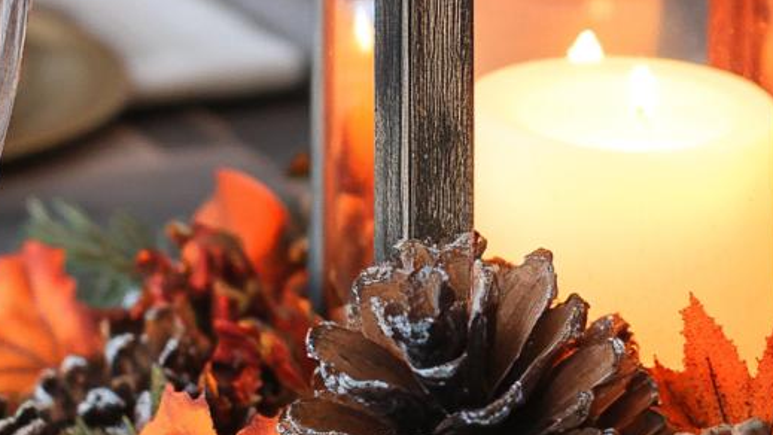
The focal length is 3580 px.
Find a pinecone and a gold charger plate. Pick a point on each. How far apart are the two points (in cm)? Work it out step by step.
Pinecone: pixel (465, 429), depth: about 81.5 cm
Gold charger plate: pixel (61, 87), depth: about 129.8 cm
Gap in the image plane: about 18.1 cm
Depth gap = 129.8 - 81.5 = 48.3 cm
Straight-line distance = sqrt(gap in the image plane^2 + depth gap^2) = sqrt(18.1^2 + 48.3^2) = 51.6 cm
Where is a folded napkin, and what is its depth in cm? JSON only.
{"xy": [191, 11], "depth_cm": 140.9}
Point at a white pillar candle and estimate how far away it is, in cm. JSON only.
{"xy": [636, 186], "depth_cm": 86.2}
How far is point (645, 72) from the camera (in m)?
0.882
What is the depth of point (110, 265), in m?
1.062
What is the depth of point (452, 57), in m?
0.839
